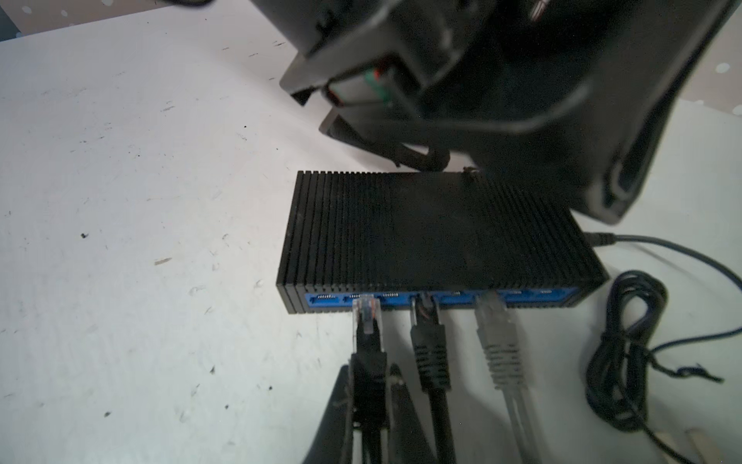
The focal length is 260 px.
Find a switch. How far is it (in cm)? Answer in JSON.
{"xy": [434, 233], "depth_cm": 12.3}
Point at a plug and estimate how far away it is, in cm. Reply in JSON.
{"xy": [366, 317], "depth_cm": 10.3}
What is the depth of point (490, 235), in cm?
12.1
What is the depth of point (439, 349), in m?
0.100
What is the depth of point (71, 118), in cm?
21.9
